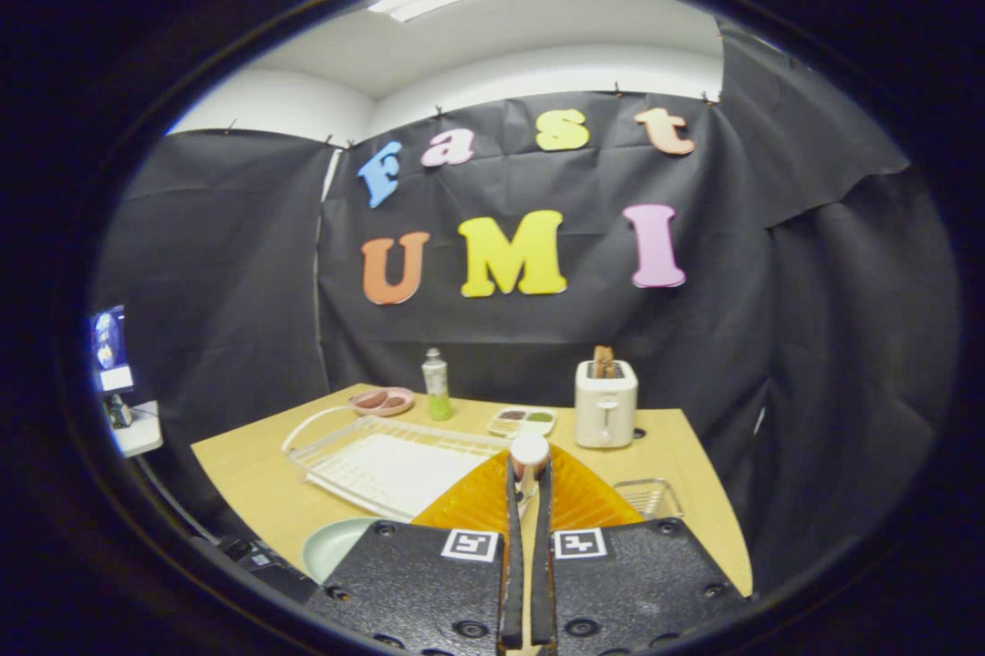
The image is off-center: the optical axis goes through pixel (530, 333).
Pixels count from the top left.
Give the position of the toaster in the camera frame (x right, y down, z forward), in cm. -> (14.5, 13.2, 54.5)
